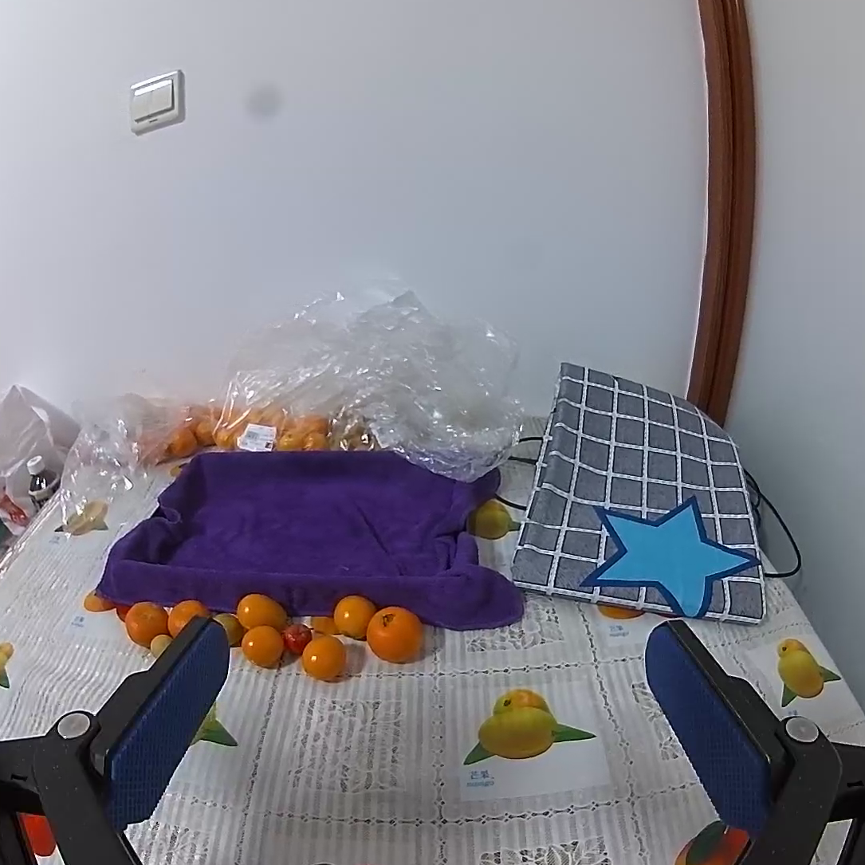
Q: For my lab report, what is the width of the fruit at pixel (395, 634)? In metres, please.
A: 0.041
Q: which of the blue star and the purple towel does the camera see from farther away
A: purple towel
